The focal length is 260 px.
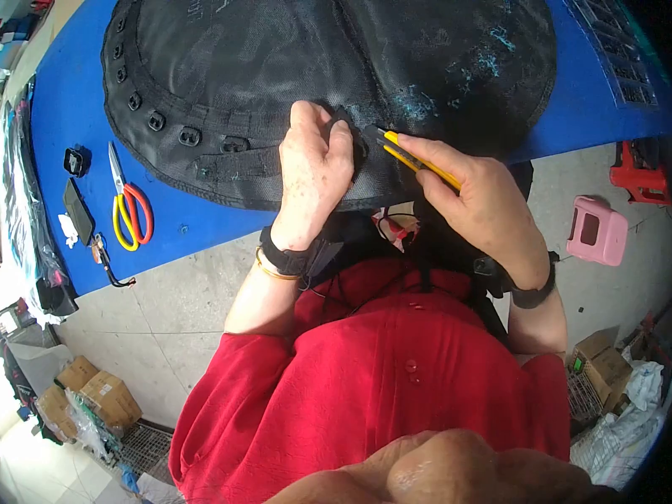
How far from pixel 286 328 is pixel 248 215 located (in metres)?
0.159

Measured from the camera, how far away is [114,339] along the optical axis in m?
1.513

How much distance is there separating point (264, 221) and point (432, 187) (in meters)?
0.212

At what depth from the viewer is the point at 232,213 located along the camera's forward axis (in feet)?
1.077

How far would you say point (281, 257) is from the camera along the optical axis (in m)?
0.275

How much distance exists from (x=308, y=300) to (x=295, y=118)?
0.303 m

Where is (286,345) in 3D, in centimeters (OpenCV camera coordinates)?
(-6.0, 11.7, 30.5)

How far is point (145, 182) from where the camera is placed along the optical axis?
32.5 cm

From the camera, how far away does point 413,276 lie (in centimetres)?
39.4

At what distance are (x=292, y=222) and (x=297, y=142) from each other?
0.261ft

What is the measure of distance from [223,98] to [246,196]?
5.70 inches

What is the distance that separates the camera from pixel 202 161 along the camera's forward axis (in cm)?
30.4

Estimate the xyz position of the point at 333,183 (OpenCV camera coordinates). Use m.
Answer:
(-0.002, -0.064, 0.236)

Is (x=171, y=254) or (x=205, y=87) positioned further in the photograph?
(x=171, y=254)

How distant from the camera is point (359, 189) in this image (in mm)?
301

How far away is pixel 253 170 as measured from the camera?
30.0 cm

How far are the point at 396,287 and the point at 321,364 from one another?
207 mm

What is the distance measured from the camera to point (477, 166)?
18.4 cm

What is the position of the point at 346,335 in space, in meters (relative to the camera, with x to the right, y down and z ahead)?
(0.010, 0.074, 0.220)
